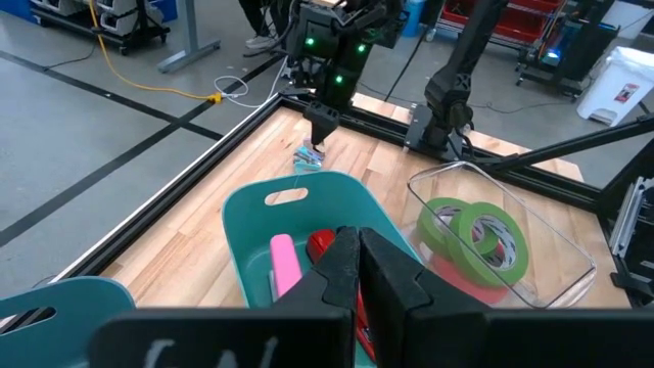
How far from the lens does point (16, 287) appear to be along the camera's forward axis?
3.910 feet

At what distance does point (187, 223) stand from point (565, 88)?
4.166 m

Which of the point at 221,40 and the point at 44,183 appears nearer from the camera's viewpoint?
the point at 44,183

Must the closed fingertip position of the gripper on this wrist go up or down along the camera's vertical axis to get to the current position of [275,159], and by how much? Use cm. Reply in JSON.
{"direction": "up", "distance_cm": 7.1}

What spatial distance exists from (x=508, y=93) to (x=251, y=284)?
11.838 feet

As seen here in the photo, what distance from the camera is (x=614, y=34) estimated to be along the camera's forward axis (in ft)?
10.463

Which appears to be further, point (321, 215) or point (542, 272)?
point (542, 272)

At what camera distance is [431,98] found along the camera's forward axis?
664mm

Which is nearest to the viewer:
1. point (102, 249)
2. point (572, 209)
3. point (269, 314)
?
point (269, 314)

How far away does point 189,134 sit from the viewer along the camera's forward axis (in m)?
2.026

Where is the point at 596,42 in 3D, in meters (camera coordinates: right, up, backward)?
(2.659, 1.443, -3.268)

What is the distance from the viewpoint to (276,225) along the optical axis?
0.467 meters

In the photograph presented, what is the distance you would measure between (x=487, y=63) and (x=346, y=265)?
4456 millimetres

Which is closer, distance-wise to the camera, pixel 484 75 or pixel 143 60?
pixel 143 60

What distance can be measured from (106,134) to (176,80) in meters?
0.789

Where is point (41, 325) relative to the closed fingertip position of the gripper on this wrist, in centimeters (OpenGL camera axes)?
(-27.0, -10.6, -18.5)

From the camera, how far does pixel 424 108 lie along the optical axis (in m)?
0.834

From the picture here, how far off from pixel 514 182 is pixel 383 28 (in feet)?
1.455

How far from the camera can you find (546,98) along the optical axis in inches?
132.97

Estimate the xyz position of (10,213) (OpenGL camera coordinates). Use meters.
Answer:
(-1.375, -0.112, -1.412)

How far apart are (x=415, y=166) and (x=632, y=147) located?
128.99 inches

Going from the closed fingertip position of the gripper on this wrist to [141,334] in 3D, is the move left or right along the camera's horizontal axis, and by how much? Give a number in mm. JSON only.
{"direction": "left", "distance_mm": 31}

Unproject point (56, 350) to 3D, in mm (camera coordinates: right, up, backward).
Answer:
(-265, -158, -318)

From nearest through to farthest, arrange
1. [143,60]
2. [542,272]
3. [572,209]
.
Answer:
[542,272]
[572,209]
[143,60]

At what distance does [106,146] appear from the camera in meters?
1.824

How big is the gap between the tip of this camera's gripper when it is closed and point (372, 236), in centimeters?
1.3

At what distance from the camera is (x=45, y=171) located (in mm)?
1618
